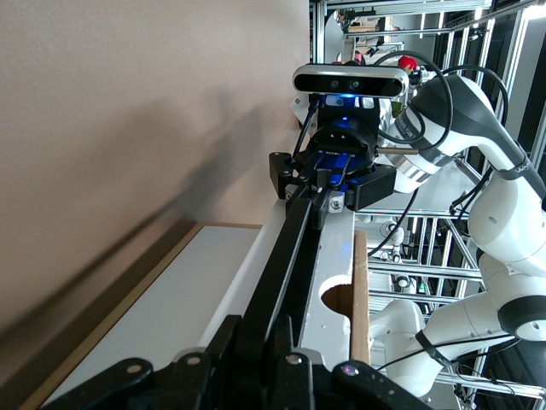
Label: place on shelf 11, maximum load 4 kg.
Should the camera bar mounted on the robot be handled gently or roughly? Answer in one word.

Gently

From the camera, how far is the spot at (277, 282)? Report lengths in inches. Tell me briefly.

Somewhere near 6.5 inches.

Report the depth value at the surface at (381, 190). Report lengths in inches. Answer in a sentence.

It's about 12.9 inches away.

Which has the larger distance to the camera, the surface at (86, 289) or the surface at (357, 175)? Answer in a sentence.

I'd go with the surface at (357, 175).

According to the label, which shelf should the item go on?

The item should go on shelf 11.

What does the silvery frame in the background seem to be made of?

It seems to be made of metal, probably aluminium.

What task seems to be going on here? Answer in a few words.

Unclear; no object is being handled

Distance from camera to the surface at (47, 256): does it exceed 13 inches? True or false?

false

